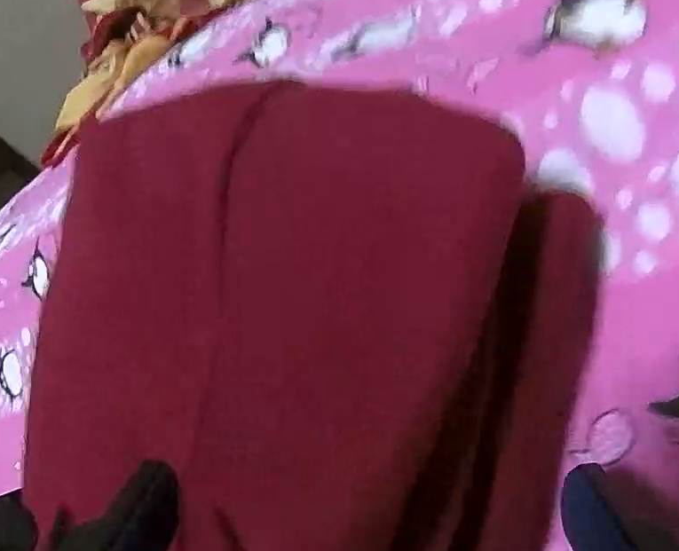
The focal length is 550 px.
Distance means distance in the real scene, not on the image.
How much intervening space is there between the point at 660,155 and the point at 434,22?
0.144 metres

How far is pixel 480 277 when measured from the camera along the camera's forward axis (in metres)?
0.123

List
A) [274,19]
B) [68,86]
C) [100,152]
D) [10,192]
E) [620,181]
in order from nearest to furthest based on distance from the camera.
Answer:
[620,181] < [100,152] < [274,19] < [68,86] < [10,192]

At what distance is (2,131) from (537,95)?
200.6 cm

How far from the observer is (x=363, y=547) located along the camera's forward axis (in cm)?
10.8

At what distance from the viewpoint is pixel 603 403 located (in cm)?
12.8

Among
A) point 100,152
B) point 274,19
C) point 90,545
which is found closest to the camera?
point 90,545

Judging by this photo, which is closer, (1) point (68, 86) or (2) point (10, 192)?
(1) point (68, 86)

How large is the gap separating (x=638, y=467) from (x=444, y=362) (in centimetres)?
5.7

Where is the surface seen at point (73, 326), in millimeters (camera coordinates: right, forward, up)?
(-103, 193, -18)

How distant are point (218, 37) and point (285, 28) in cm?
10.1

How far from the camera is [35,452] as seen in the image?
0.624 feet

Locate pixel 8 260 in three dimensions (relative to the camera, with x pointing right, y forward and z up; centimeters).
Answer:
(-28.3, 40.6, 1.8)

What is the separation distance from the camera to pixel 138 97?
446mm

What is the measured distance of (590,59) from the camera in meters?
0.157

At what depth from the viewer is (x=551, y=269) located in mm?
143

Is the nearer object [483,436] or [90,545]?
[90,545]

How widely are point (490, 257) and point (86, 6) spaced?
31.31 inches

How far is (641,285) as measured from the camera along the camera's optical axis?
13.4 centimetres

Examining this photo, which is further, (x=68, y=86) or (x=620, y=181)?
(x=68, y=86)

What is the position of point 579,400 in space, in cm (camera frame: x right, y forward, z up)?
(6.4, 13.3, -3.3)

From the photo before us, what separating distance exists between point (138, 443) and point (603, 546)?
5.65 inches

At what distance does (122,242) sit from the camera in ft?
0.628
